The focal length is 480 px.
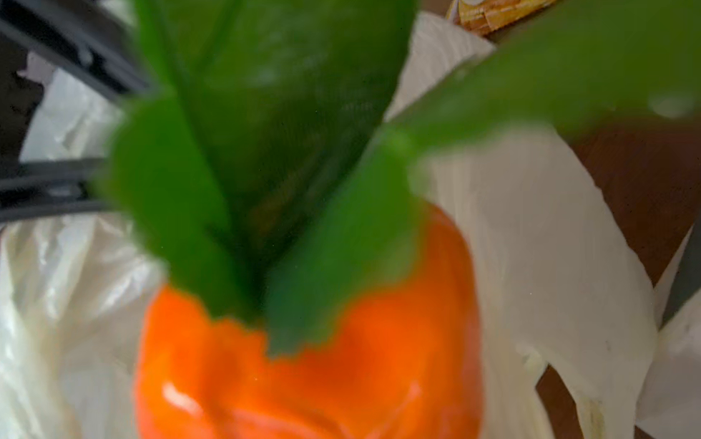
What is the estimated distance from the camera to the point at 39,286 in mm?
99

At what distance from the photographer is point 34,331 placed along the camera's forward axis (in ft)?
0.326

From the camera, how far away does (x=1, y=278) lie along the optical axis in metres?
0.099

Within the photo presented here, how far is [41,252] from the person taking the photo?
10.0cm

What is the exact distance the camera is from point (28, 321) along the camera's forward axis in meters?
0.099
